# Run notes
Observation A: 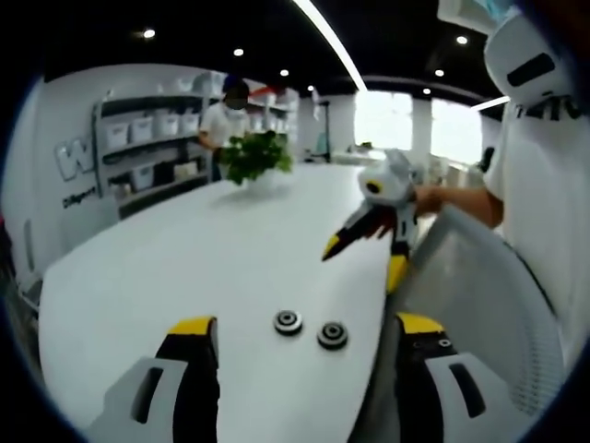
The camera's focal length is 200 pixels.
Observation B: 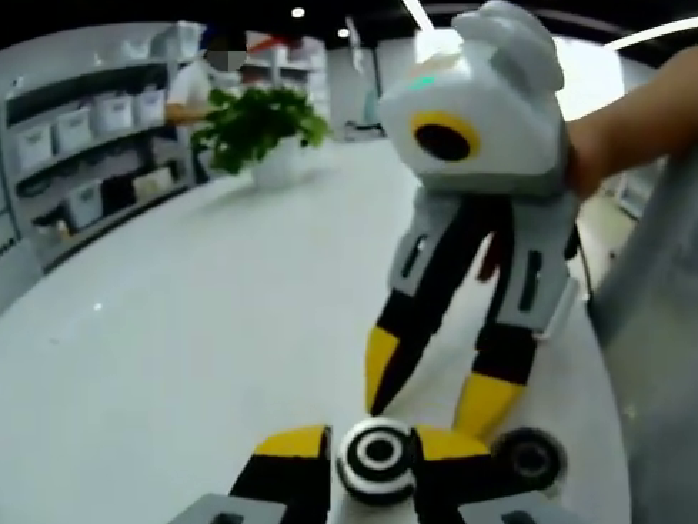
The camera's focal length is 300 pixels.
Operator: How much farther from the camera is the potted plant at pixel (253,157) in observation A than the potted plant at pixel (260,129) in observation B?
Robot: 14.9 centimeters
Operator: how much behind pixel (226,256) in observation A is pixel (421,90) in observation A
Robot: 285.3 centimeters
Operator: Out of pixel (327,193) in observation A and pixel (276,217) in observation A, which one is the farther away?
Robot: pixel (327,193) in observation A
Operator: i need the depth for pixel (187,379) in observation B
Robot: 19.7 centimeters
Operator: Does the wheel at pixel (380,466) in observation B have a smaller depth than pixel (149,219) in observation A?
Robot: yes
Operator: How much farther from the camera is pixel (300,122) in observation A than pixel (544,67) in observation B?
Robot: 462.7 centimeters
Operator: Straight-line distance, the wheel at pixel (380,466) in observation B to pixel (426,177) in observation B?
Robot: 13.5 centimeters
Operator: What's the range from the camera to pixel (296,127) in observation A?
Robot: 424.8 centimeters
